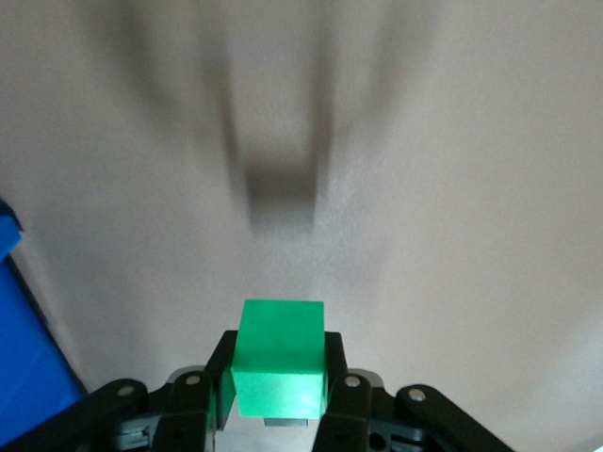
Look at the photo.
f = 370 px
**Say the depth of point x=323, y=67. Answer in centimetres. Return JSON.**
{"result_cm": 14.7}

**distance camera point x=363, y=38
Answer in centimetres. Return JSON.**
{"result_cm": 14.0}

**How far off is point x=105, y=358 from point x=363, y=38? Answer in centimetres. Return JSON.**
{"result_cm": 29.4}

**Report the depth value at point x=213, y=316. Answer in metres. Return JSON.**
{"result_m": 0.252}

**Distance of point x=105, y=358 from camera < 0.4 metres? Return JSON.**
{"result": true}

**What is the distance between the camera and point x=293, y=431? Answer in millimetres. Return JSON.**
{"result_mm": 352}

